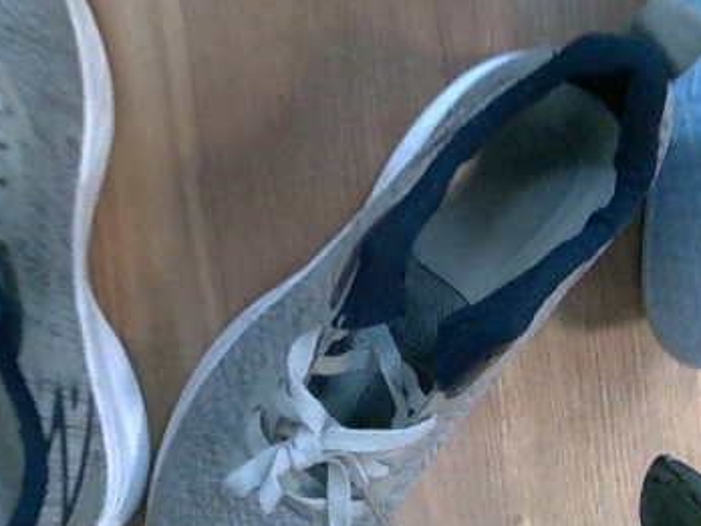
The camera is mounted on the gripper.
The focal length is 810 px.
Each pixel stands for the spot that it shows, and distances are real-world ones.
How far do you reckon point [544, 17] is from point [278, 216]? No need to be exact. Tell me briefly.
Estimated: 0.13 m.
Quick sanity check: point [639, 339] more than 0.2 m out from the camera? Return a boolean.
true
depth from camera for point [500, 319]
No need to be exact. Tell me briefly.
The depth is 0.23 m.
